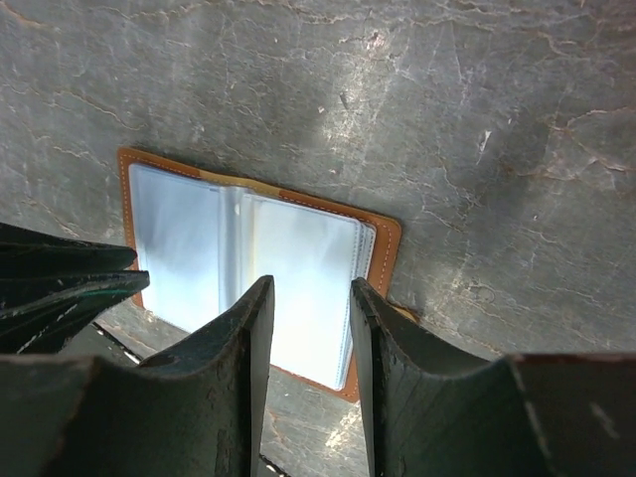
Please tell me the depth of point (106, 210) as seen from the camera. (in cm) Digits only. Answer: 24.0
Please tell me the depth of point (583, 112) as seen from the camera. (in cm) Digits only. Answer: 12.7
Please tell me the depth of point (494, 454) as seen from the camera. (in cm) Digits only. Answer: 3.8
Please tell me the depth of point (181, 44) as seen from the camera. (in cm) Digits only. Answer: 17.9
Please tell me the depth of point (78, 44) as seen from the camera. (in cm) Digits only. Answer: 20.4
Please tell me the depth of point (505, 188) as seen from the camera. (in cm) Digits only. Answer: 14.4
